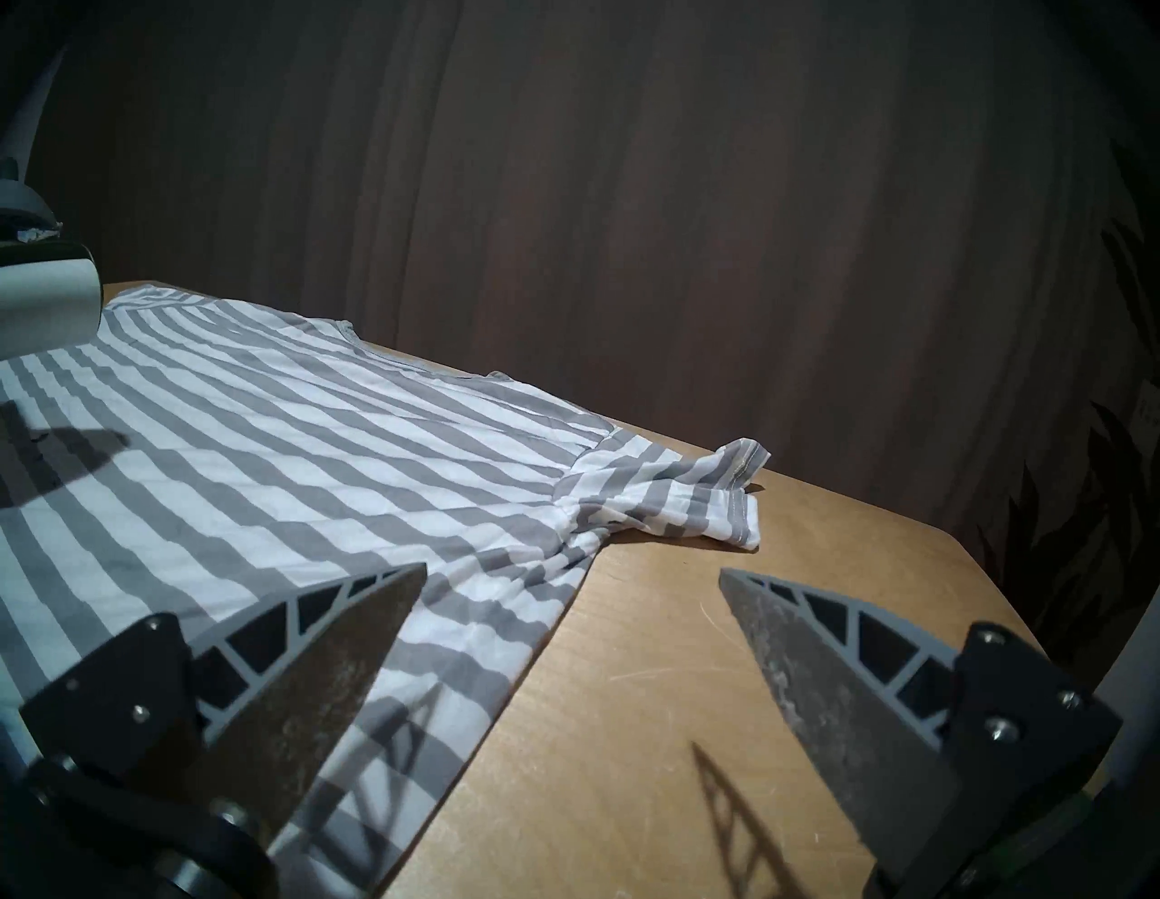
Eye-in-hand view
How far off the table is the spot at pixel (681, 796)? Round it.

Its height is 0.00 meters.

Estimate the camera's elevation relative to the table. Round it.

It's 0.14 meters up.

